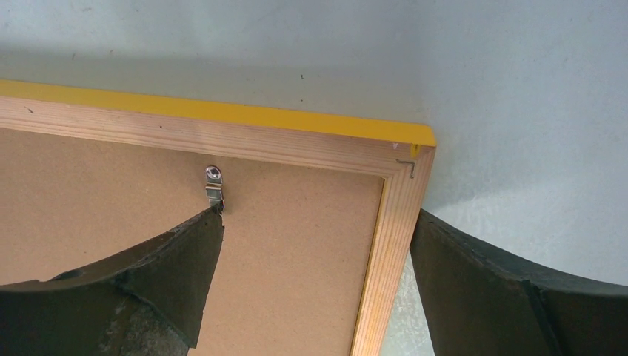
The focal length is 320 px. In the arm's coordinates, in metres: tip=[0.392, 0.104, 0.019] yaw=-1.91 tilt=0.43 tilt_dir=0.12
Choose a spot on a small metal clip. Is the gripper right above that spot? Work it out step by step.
Small metal clip: pixel (212, 172)
Spot straight below the gripper: (313, 214)
Gap right in the image ≈ -0.043 m
Gap up in the image ≈ 0.022 m
Image right, in the arm's axes = (cos(yaw), sin(yaw)) = (cos(-1.91), sin(-1.91)) = (-0.333, -0.943)
Image up, in the arm's axes = (-sin(yaw), cos(yaw)) = (0.943, -0.333)
Move = gap right × image right + gap up × image up = -0.043 × (-0.333, -0.943) + 0.022 × (0.943, -0.333) = (0.035, 0.033) m
Goal = tip + move = (0.392, 0.104) + (0.035, 0.033) = (0.427, 0.137) m
Distance to move = √(0.035² + 0.033²) = 0.048 m
Lined up (within 0.02 m)? 0.048 ≥ 0.02, so no
